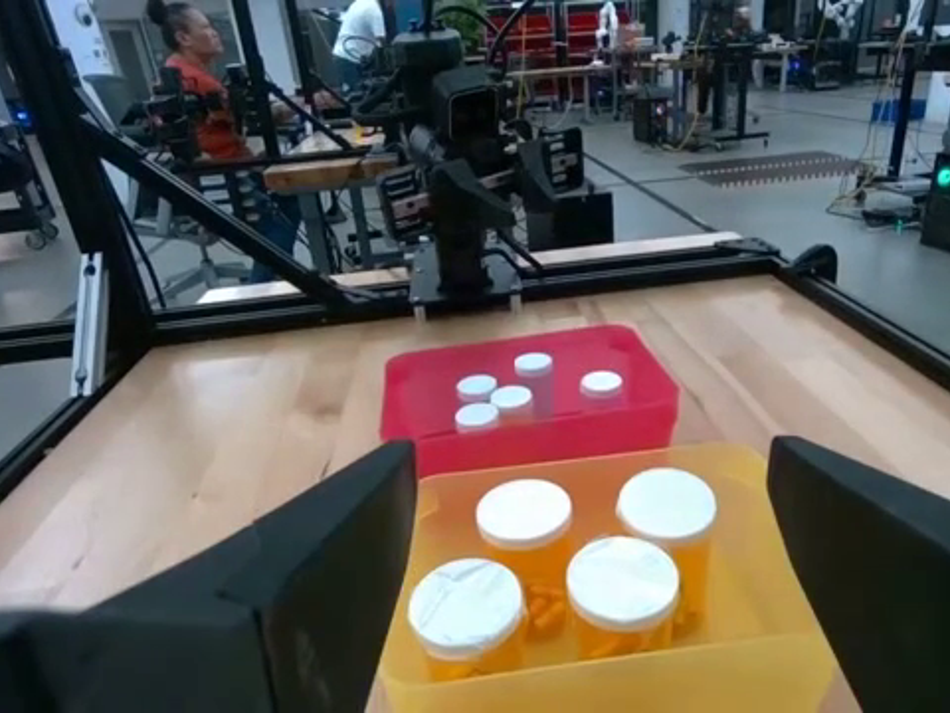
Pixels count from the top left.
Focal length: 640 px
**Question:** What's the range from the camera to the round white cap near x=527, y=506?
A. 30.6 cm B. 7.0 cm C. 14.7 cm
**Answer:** A. 30.6 cm

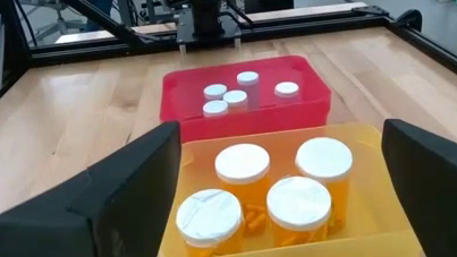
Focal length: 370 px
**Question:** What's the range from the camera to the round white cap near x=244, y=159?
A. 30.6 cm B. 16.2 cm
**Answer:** A. 30.6 cm

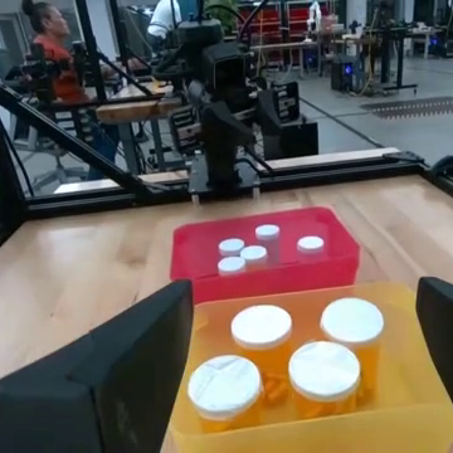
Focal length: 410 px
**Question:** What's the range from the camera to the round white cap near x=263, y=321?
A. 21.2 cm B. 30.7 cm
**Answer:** B. 30.7 cm

